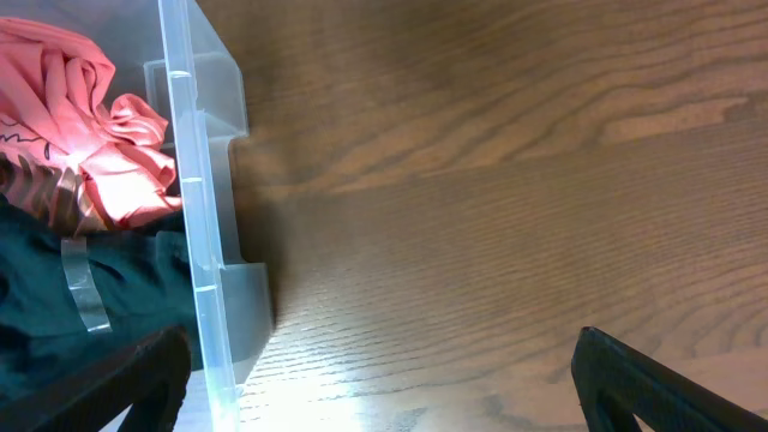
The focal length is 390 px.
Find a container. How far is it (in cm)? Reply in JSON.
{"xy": [174, 31], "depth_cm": 19.0}
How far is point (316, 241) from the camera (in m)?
0.315
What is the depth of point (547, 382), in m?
0.307
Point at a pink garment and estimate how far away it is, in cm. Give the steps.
Position in the image: (87, 169)
Edge pixels: (90, 41), (90, 231)
Size in the image = 231 - 41 = 190 px
Physical size ≈ 12.8 cm
Distance from the camera = focal length × physical size / size in the image = 390 × 12.8 / 190 = 26.3 cm
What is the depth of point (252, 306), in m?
0.252
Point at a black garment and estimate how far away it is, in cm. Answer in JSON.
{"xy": [137, 259], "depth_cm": 23.4}
